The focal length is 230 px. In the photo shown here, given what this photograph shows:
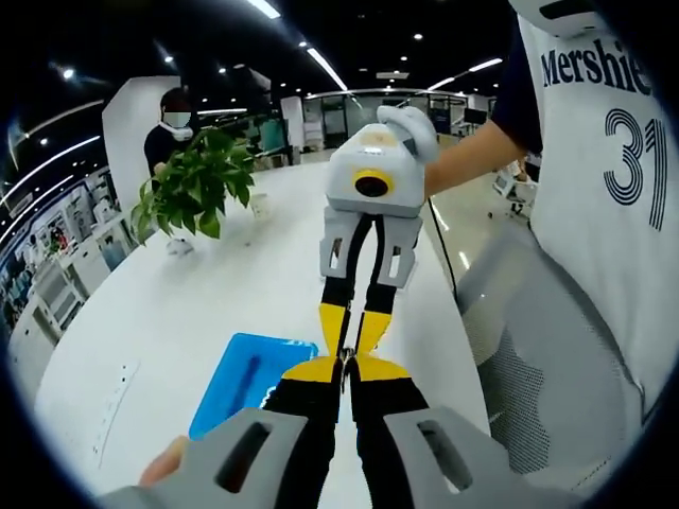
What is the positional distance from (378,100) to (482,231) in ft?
16.623

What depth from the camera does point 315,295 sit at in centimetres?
37.6

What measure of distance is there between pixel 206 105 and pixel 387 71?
14.580 feet

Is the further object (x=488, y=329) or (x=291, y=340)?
(x=488, y=329)

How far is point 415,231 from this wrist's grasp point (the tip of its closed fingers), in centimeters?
10.0

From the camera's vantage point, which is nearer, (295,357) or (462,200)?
(295,357)

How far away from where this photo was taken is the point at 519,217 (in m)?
2.064

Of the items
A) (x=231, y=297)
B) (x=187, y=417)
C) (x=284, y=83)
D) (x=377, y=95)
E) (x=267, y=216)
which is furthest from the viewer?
(x=377, y=95)

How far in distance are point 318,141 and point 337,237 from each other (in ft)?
21.375

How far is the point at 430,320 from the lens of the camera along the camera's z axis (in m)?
0.303

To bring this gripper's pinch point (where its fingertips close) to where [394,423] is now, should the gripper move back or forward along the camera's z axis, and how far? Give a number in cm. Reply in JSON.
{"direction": "back", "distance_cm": 6.6}

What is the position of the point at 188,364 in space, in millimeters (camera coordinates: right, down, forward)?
(-242, 169, 255)

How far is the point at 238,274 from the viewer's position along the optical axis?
1.470ft

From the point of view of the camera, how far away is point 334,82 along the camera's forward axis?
4.597 m

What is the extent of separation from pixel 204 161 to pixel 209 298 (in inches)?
11.36

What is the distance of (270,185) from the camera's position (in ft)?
3.623

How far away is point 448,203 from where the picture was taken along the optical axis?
2703 millimetres

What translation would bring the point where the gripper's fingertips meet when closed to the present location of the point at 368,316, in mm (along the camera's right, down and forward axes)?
(15, -12, 48)

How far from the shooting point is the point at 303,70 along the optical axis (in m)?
3.838

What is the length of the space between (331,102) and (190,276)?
6.379 metres

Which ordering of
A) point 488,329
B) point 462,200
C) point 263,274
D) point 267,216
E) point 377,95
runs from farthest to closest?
1. point 377,95
2. point 462,200
3. point 267,216
4. point 263,274
5. point 488,329

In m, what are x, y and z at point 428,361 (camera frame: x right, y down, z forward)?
(0.107, 0.134, 0.247)

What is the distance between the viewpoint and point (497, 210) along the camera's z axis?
2383mm

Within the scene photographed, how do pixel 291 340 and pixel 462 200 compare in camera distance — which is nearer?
pixel 291 340

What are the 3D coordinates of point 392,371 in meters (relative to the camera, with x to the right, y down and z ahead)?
(0.022, 0.052, 0.089)

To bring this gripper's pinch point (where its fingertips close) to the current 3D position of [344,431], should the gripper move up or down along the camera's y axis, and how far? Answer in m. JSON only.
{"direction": "down", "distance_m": 0.125}

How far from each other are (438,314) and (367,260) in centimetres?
18.5
